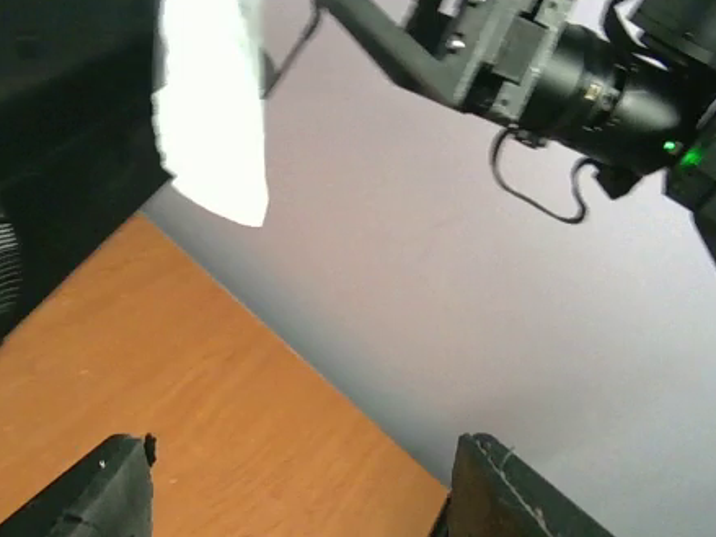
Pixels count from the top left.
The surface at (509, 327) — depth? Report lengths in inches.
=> 30.4 inches
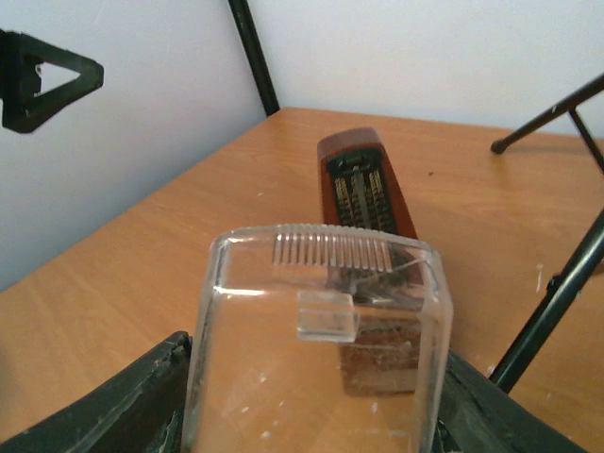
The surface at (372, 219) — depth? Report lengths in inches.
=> 9.0 inches
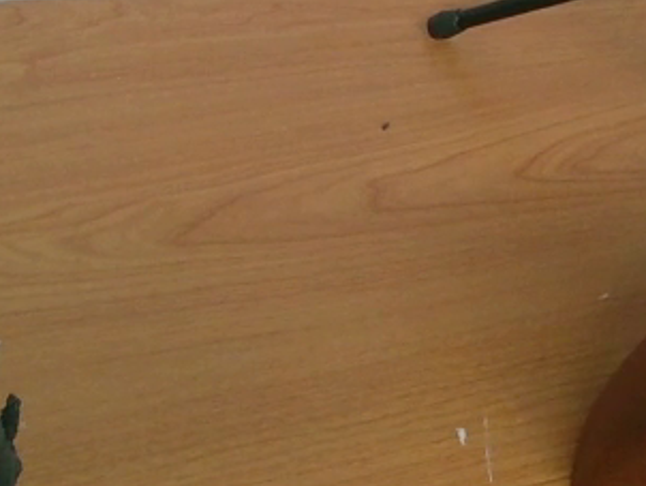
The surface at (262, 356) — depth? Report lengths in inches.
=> 16.0 inches
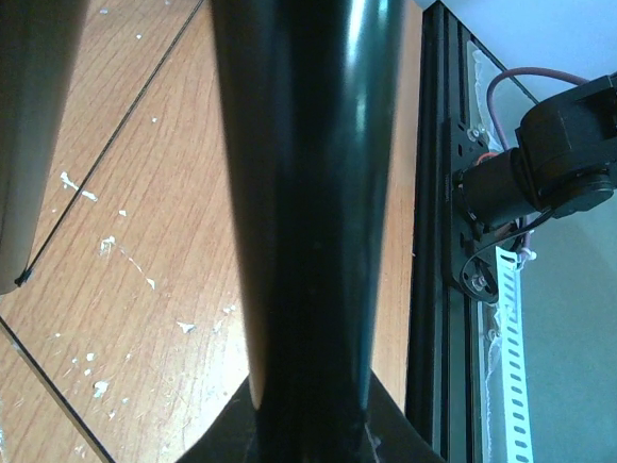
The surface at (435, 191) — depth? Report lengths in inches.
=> 15.7 inches
